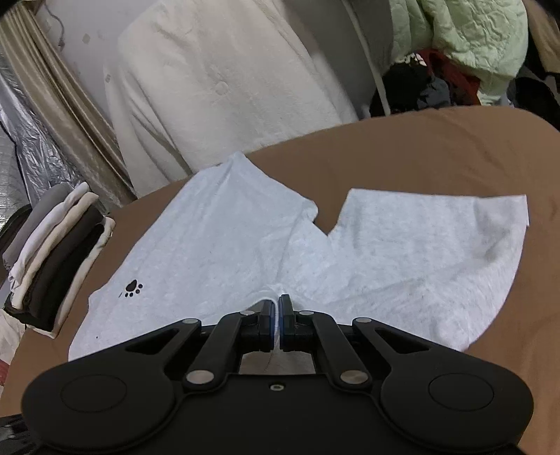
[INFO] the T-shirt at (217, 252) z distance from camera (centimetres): 34.2
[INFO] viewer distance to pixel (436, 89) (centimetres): 58.3
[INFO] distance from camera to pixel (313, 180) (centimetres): 35.8
